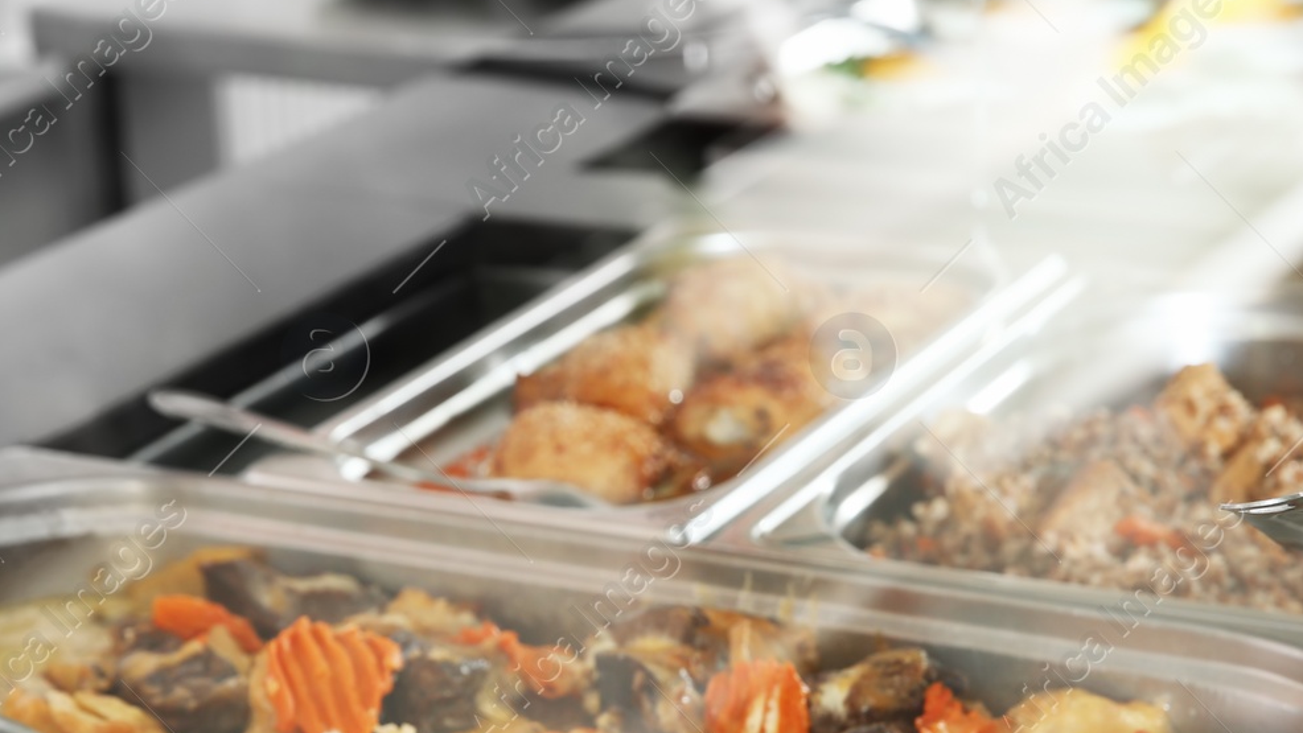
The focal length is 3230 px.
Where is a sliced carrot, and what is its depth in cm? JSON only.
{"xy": [331, 684], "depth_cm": 99.2}
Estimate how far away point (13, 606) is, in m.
1.07
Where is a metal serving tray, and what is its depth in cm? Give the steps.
Pixel: (621, 296)
Opposite edges: (247, 473), (1060, 276)
Apparent size = √((1060 − 247)² + (473 − 276)²) = 837 px
True size ≈ 30.7 cm
Depth = focal length × true size ÷ apparent size = 3230 × 30.7 ÷ 837 = 118.5 cm
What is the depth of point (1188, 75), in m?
1.32
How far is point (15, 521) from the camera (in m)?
1.08
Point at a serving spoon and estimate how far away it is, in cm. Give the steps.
Pixel: (362, 456)
Opposite edges: (151, 402), (607, 507)
Apparent size = √((607 − 151)² + (507 − 402)²) = 468 px
True size ≈ 16.0 cm
Depth = focal length × true size ÷ apparent size = 3230 × 16.0 ÷ 468 = 110.4 cm
